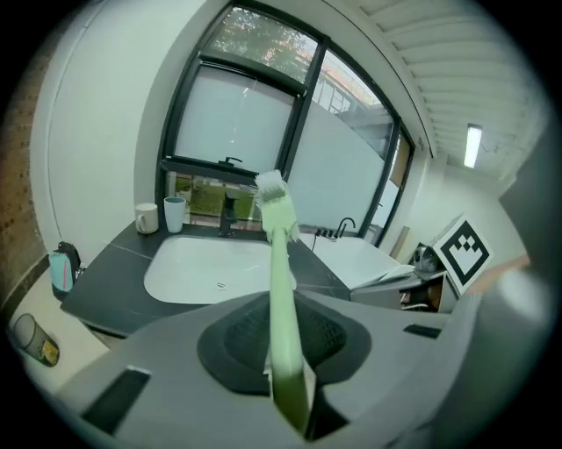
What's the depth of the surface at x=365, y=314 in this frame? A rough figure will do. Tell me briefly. The surface at x=365, y=314 appears at a camera distance of 0.06 meters.
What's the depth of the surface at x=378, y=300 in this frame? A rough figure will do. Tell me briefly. The surface at x=378, y=300 appears at a camera distance of 0.14 meters.
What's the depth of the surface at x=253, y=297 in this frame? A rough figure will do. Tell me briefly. The surface at x=253, y=297 appears at a camera distance of 0.09 meters.
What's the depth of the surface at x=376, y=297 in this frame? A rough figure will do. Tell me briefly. The surface at x=376, y=297 appears at a camera distance of 0.14 meters.
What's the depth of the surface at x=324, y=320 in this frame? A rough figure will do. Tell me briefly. The surface at x=324, y=320 appears at a camera distance of 0.07 meters.
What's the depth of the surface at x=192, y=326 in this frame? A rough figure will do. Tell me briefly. The surface at x=192, y=326 appears at a camera distance of 0.05 meters.
